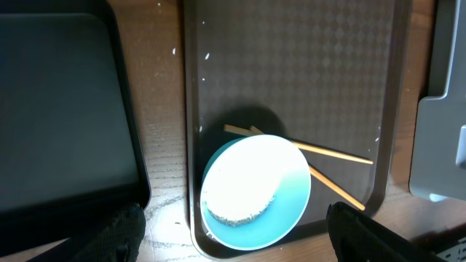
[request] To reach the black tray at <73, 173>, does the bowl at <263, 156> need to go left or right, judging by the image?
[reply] left
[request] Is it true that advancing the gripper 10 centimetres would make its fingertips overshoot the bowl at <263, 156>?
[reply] no
